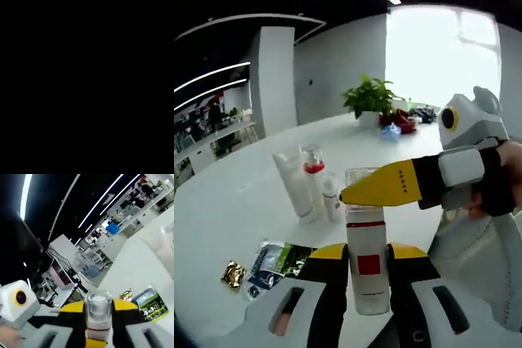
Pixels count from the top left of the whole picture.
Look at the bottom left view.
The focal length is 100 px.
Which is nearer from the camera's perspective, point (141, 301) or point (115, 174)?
point (141, 301)

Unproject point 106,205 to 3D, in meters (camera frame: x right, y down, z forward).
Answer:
(0.997, -3.033, 5.021)

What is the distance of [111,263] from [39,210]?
2.947 m

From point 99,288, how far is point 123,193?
582.7 centimetres

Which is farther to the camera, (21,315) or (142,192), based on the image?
(142,192)

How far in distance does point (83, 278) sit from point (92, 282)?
1.353 meters

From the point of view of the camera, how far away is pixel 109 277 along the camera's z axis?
71.0 cm

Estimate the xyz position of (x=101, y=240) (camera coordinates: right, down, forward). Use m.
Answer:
(0.453, -0.647, 3.239)

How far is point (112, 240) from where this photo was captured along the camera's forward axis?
281.4 centimetres

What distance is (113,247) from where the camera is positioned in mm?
2926

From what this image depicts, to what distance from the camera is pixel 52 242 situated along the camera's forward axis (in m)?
4.802

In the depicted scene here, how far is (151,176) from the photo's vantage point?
3.294 metres

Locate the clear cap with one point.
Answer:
(98, 307)

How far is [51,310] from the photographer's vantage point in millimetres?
166

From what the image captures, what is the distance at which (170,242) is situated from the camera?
6.72 inches

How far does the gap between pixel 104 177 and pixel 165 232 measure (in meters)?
4.064

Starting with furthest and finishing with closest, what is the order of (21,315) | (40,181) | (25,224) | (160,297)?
(40,181), (25,224), (160,297), (21,315)

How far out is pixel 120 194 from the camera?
4.636 metres
